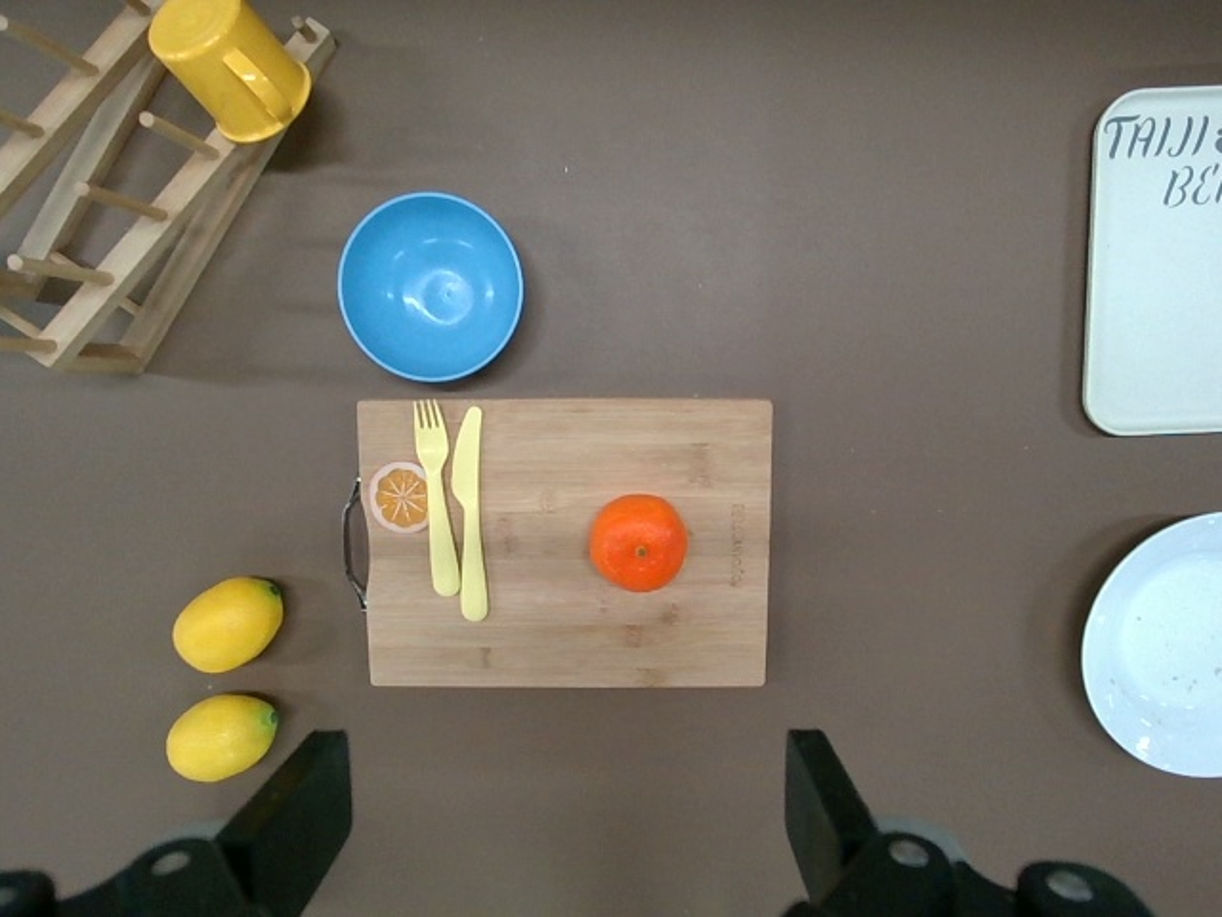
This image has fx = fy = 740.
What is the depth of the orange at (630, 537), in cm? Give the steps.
Real size ≈ 7.1 cm
Opposite edges: (597, 520), (682, 563)
Size in the image = sqrt((682 - 597)^2 + (563 - 520)^2) = 95 px
Depth = focal length * real size / size in the image = 740 * 7.1 / 95 = 55.3 cm
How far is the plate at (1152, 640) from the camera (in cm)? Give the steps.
Real size ≈ 19.5 cm
Opposite edges: (1152, 537), (1152, 765)
Size in the image = 765 - 537 = 228 px
Depth = focal length * real size / size in the image = 740 * 19.5 / 228 = 63.3 cm
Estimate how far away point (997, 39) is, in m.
0.564
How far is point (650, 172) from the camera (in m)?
0.575
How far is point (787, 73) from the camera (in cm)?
56.6
